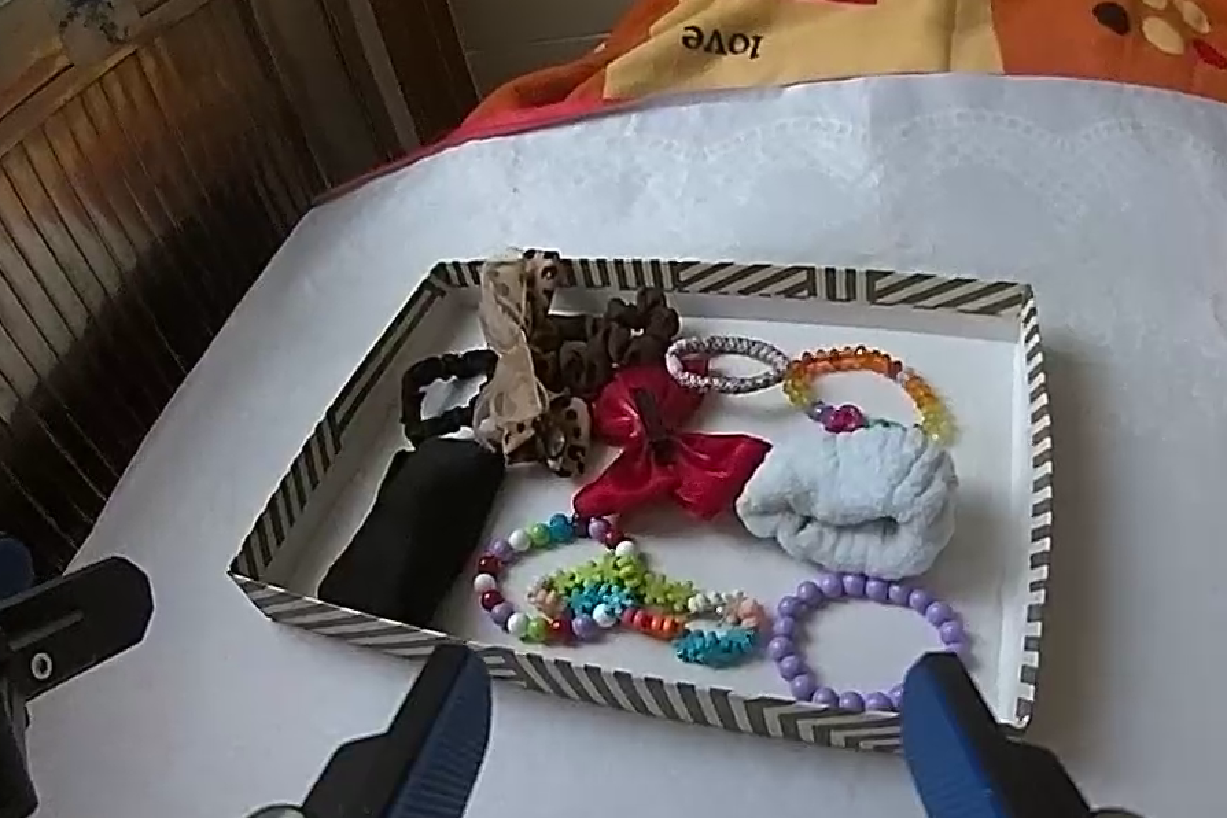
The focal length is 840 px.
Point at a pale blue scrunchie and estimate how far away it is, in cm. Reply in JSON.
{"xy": [851, 503], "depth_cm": 30.6}
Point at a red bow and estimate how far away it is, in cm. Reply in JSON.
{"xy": [699, 471], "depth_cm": 34.2}
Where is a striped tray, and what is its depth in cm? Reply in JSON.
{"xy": [851, 305], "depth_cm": 41.5}
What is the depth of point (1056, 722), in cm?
26.9
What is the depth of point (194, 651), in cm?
34.9
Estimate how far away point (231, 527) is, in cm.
39.9
